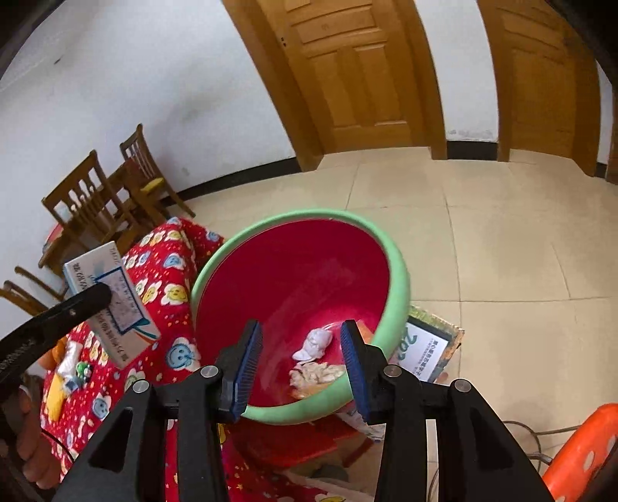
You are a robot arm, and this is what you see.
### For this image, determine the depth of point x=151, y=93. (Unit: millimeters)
Maybe 1247 millimeters.

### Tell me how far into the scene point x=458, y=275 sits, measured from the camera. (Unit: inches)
Looks like 27.4 inches.

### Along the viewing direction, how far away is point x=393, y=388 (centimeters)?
The depth is 6.5 centimeters.

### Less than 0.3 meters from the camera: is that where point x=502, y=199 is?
no

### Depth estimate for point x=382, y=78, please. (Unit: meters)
Roughly 1.069 meters.

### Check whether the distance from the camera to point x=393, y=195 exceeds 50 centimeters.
yes

